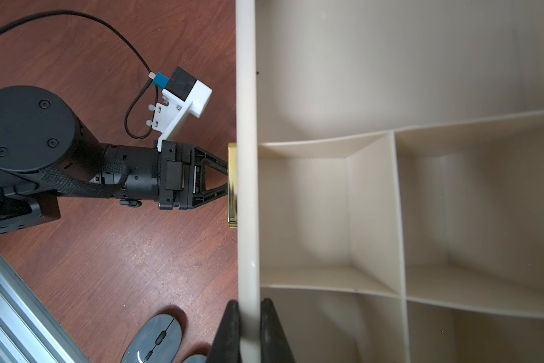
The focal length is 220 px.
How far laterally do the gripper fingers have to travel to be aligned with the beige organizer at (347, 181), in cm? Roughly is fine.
6 centimeters to the right
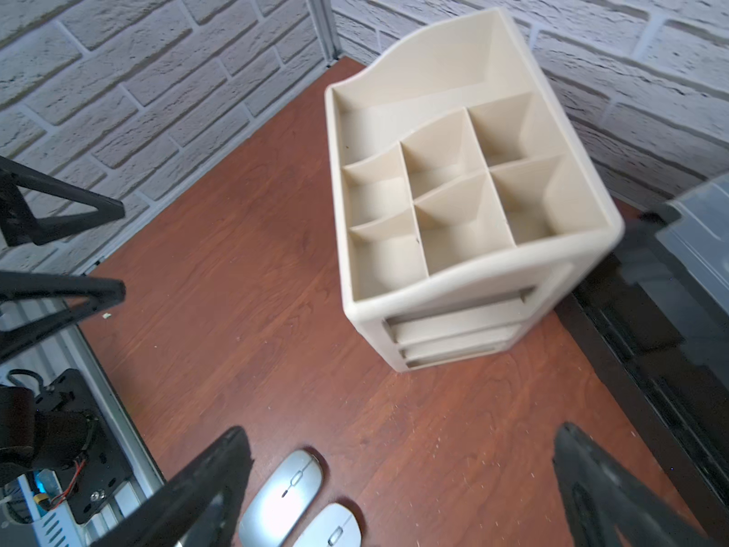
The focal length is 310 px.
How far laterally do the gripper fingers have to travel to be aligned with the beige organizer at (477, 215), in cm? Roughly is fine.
5 centimeters to the right
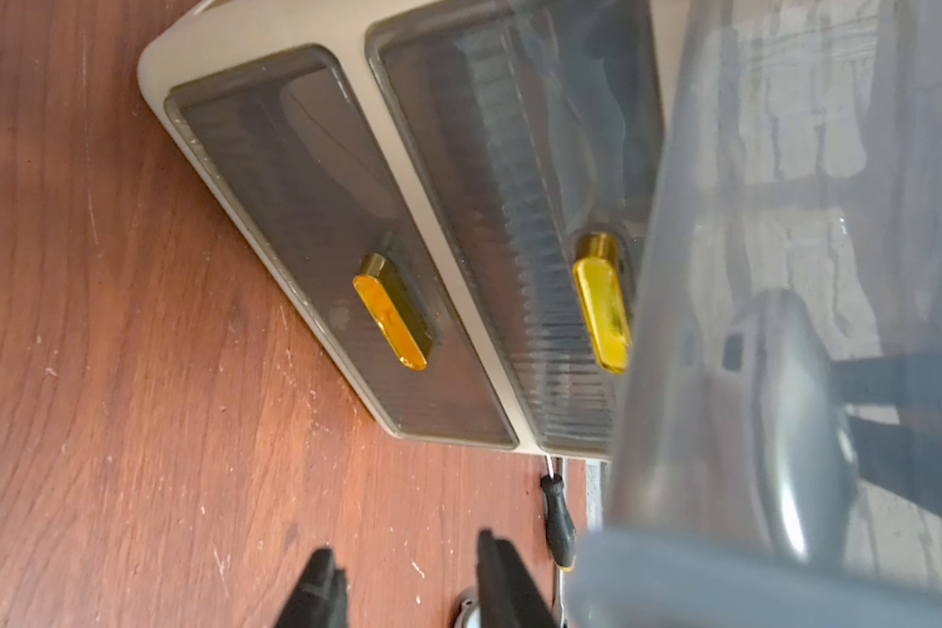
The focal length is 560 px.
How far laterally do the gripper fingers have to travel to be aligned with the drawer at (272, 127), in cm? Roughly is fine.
4 centimeters to the left
